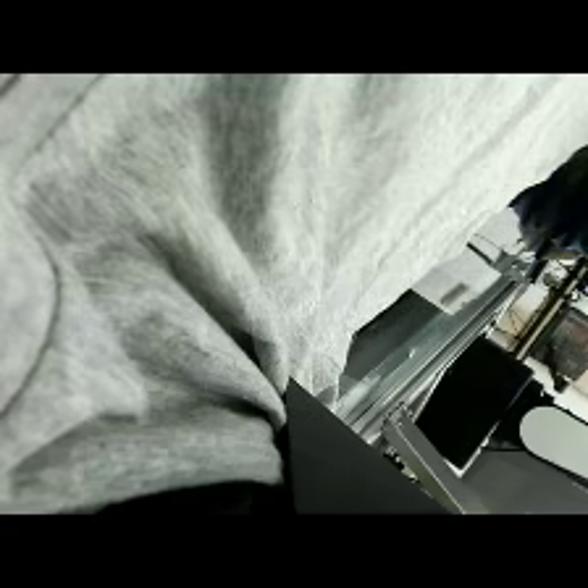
Prompt: Tell me the depth offset from point (450, 324) to point (555, 203).
A: 30.0 inches
B: 15.0 inches
C: 7.5 inches
D: 3.8 inches
Response: D

Prompt: Between point (381, 321) and point (584, 158), what's the distance?
A: 26.6 inches
B: 9.1 inches
C: 15.6 inches
D: 5.3 inches
Response: C

Prompt: camera to point (471, 473) longer than camera to point (584, 316)?
A: Yes
B: No
Response: B

Prompt: Quick one: depth of point (584, 158)?
A: 88.3 inches
B: 27.3 inches
C: 59.7 inches
D: 40.4 inches
Response: B

Prompt: Compute the depth of point (381, 321) in camera coordinates.
A: 17.9 inches
B: 25.6 inches
C: 36.6 inches
Response: A

Prompt: Q: distance between point (434, 471) and point (471, 473)?
A: 44.3 inches
B: 87.8 inches
C: 22.4 inches
Response: A

Prompt: How far into the scene is point (434, 471), counting from the camera?
A: 9.3 inches
B: 13.7 inches
C: 20.2 inches
D: 6.3 inches
Response: C

